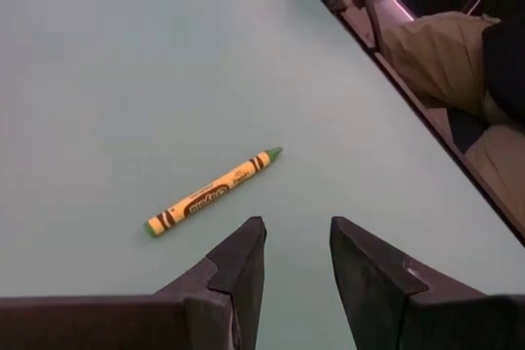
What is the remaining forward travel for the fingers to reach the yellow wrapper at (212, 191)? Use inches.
approximately 2.7 inches
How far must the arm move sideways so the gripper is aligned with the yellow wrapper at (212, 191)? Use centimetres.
4.2 centimetres to the left
